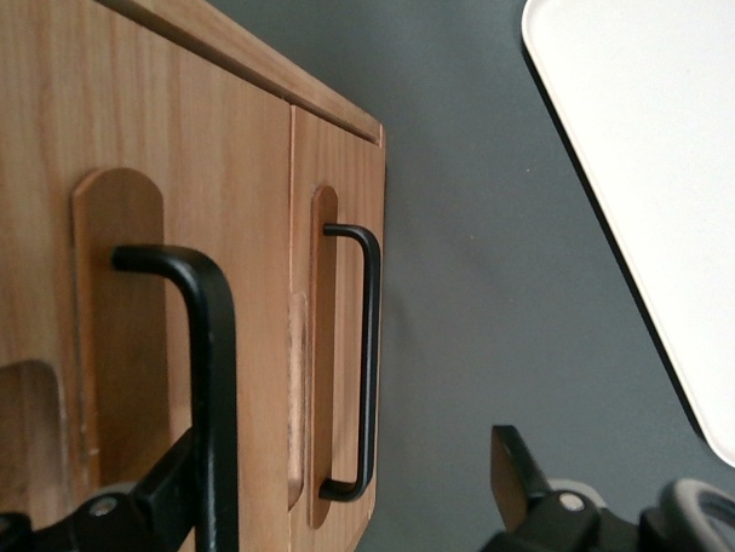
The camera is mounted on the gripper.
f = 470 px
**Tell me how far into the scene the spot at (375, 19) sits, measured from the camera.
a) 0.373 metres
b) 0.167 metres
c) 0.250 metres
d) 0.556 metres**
a

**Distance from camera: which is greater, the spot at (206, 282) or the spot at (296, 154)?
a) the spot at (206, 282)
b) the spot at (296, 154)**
b

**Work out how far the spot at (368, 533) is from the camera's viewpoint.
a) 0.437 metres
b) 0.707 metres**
a

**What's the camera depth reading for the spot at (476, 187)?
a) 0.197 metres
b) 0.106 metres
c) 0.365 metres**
c

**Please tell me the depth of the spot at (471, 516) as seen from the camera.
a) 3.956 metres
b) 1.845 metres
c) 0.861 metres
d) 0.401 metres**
d

